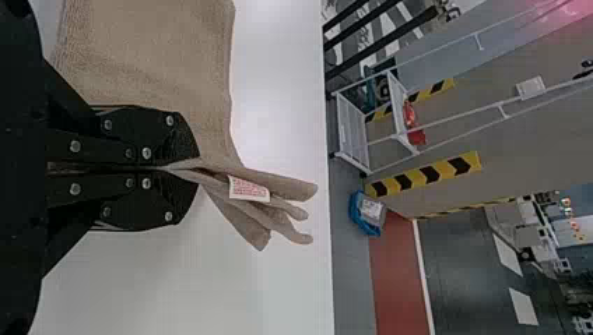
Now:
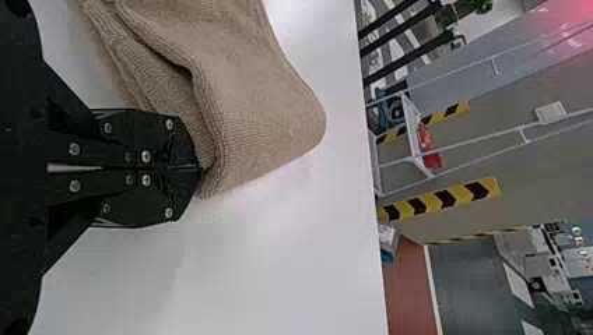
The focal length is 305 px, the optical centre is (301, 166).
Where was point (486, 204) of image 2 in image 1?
[468, 178]
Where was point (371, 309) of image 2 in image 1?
[317, 268]
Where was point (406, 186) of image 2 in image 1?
[393, 163]
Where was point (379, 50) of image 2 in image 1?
[369, 26]
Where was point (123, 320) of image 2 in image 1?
[90, 268]
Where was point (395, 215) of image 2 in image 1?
[382, 191]
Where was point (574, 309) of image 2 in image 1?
[562, 276]
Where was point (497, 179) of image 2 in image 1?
[478, 154]
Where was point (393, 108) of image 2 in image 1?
[382, 86]
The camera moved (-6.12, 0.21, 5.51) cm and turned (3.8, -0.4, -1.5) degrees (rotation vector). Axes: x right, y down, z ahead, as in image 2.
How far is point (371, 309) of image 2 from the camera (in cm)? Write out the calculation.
Match in image 1: (317, 268)
Lens distortion: small
Without the rotation = (317, 268) rotated by (-3.8, 0.4, 1.5) degrees = (317, 292)
Parallax in x = 317 − 371 = -54 px
Pixels from centre = 317 − 301 = 16 px
Depth = (focal length × move right − pixels from centre × move ahead) / parallax = (305 × (-6.12) − 16 × 5.51) / (-54) = (-1866.6 − 88.16) / (-54) = -1954.76 / (-54) = 36.2 cm
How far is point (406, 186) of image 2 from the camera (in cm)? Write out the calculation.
Match in image 1: (393, 163)
Lens distortion: small
Without the rotation = (393, 163) rotated by (-3.8, 0.4, 1.5) degrees = (395, 186)
Parallax in x = 395 − 406 = -11 px
Pixels from centre = 395 − 301 = 94 px
Depth = (focal length × move right − pixels from centre × move ahead) / parallax = (305 × (-6.12) − 94 × 5.51) / (-11) = (-1866.6 − 517.94) / (-11) = -2384.54 / (-11) = 216.8 cm
